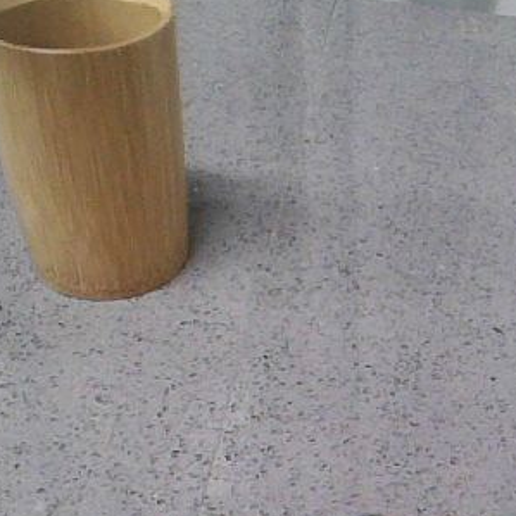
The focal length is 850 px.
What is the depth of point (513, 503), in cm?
34.9
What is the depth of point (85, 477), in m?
0.342
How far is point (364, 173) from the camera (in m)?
0.505
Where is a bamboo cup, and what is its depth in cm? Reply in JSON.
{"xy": [113, 157], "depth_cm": 35.6}
